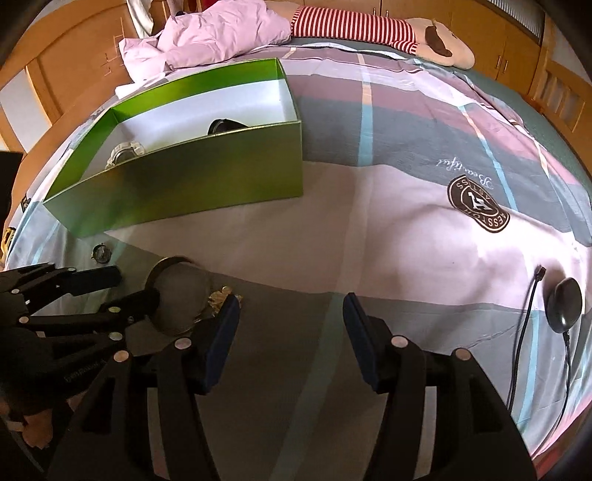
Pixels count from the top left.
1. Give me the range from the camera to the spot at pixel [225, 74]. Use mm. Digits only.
239
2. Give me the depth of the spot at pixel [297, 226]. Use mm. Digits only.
176
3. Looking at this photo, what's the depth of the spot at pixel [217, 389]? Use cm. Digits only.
11.7
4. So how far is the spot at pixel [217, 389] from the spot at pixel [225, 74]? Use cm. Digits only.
34.6
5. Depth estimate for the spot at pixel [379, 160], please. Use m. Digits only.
0.212
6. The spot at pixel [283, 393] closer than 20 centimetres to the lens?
Yes
